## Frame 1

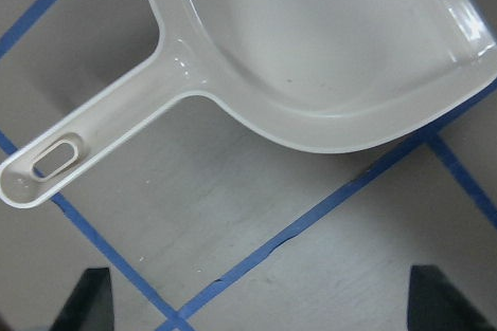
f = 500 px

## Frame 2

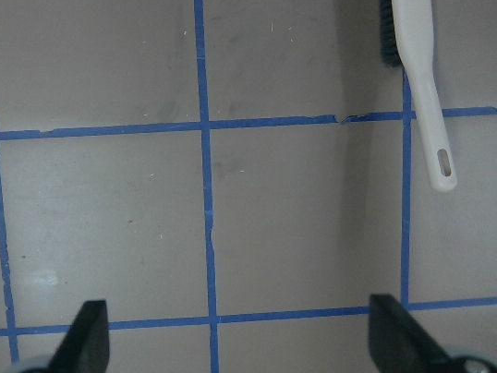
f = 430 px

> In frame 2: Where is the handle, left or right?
Right.
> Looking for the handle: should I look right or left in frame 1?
Left.
